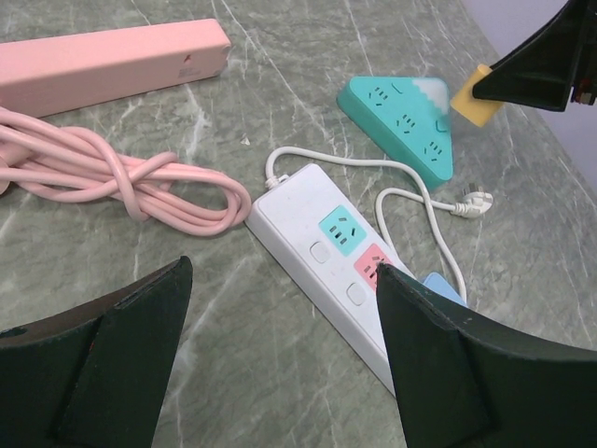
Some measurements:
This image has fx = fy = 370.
If someone meant to list the white power strip and the teal triangular socket block seen at x=403, y=112 from right to left but mistakenly went left to right, which would they name first, the white power strip or the teal triangular socket block seen at x=403, y=112? -> the white power strip
Would it be wrong to deny that the teal triangular socket block seen at x=403, y=112 is to the left of the white power strip, from the camera's perspective? -> no
